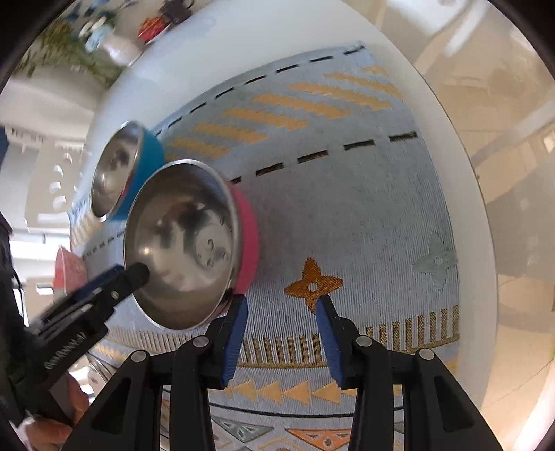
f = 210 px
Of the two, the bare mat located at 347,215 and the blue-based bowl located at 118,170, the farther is the blue-based bowl.
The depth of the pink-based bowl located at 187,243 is 0.178 m.
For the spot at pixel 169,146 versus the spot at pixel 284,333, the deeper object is the spot at pixel 169,146.
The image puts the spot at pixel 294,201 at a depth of 0.195 m.
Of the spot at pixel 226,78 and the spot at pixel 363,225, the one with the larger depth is the spot at pixel 226,78.
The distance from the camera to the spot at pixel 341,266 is 0.174 m.
